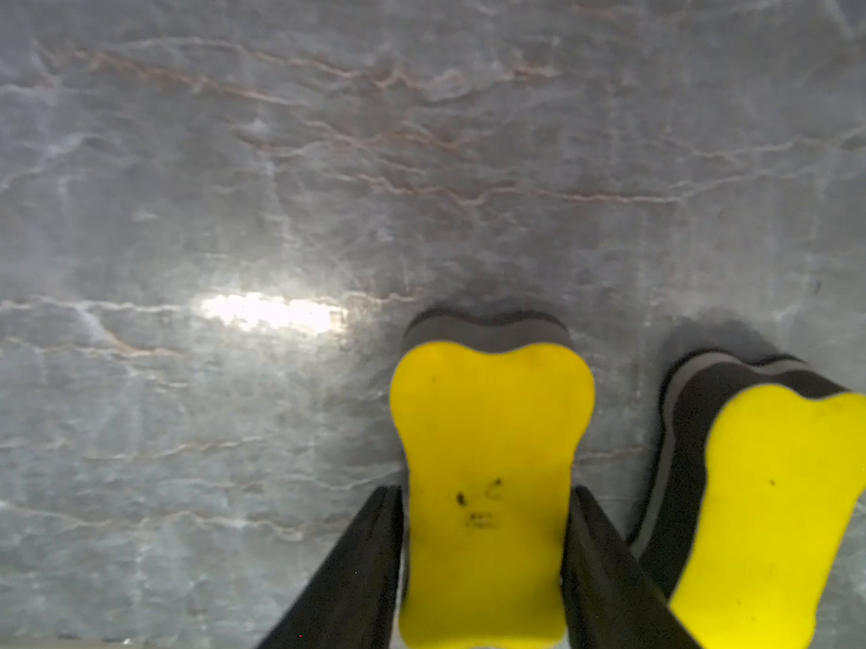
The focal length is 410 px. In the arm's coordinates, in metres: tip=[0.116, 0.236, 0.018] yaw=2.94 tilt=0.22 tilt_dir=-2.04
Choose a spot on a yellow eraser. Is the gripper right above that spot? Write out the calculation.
Yellow eraser: pixel (491, 431)
Going straight down, the gripper lands at: (478, 515)
Offset right in the image: about 0.002 m
Offset up in the image: about 0.027 m
Image right, in the arm's axes = (cos(yaw), sin(yaw)) = (cos(2.94), sin(2.94)) = (-0.980, 0.200)
Image up, in the arm's axes = (-sin(yaw), cos(yaw)) = (-0.200, -0.980)
Move = offset right * image right + offset up * image up = 0.002 * (-0.980, 0.200) + 0.027 * (-0.200, -0.980) = (-0.007, -0.026) m
Goal = tip + move = (0.116, 0.236) + (-0.007, -0.026) = (0.109, 0.210) m
Distance to move = sqrt((-0.007)^2 + (-0.026)^2) = 0.027 m
Lined up (within 0.02 m)? 0.027 >= 0.02, so no
